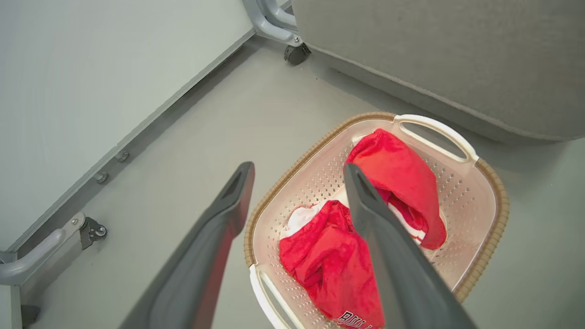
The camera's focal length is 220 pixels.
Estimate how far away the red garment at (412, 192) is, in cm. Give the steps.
Real size ≈ 17.1 cm
Endpoints: (363, 137), (444, 228)
Apparent size = √((444 - 363)² + (228 - 137)²) = 122 px
Depth = focal length × real size / apparent size = 220 × 17.1 / 122 = 30.8 cm
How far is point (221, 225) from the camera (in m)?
0.075
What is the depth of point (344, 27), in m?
0.403
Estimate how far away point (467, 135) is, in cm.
42.4
